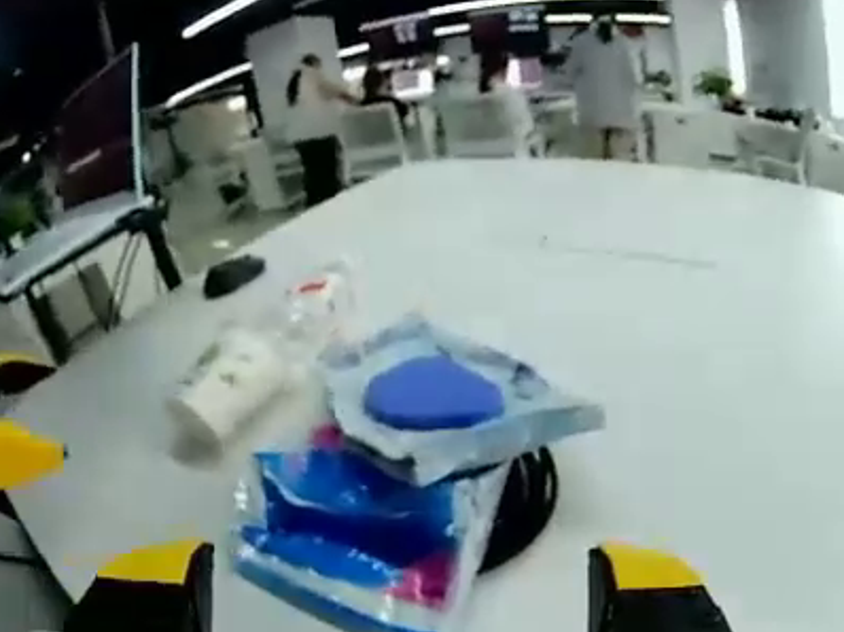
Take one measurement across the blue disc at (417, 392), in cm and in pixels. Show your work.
Actual size: about 8.5 cm
Edge pixels: (363, 396), (498, 388)
Size in pixels = sqrt((498 - 363)^2 + (396 - 388)^2) = 135 px
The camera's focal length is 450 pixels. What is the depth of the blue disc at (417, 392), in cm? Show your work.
Depth = focal length * actual size / size in pixels = 450 * 8.5 / 135 = 28.3 cm
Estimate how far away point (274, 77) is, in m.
4.356
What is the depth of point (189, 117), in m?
3.961
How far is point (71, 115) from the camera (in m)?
0.576
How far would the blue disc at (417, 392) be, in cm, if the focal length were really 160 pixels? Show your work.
Depth = focal length * actual size / size in pixels = 160 * 8.5 / 135 = 10.1 cm
